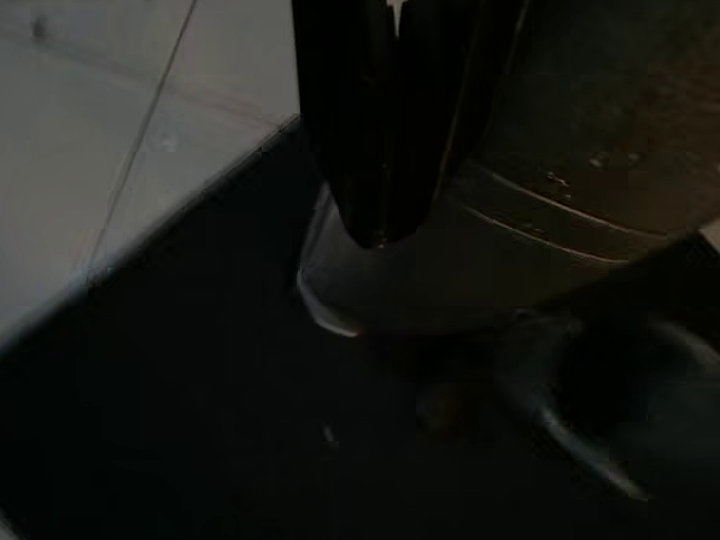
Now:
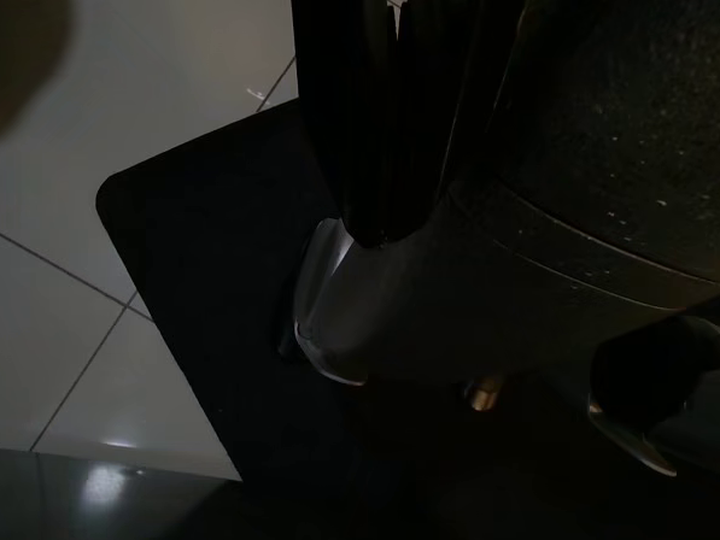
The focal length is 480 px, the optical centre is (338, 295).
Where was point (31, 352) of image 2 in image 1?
out of view
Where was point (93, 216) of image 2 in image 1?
out of view
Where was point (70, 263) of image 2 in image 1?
out of view
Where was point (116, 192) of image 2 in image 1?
out of view
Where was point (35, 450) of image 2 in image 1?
out of view
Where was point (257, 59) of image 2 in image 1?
[54, 222]
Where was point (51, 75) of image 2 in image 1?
out of view
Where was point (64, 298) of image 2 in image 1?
out of view
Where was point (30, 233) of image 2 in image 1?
out of view
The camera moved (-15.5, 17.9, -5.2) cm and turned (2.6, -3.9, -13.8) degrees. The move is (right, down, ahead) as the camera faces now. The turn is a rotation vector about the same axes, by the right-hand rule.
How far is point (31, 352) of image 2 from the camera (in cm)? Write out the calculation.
Same point in image 1: out of view, so can't triangulate
Estimated depth ≈ 54.3 cm
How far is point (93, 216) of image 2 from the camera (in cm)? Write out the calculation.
Same point in image 1: out of view, so can't triangulate
Estimated depth ≈ 57.0 cm
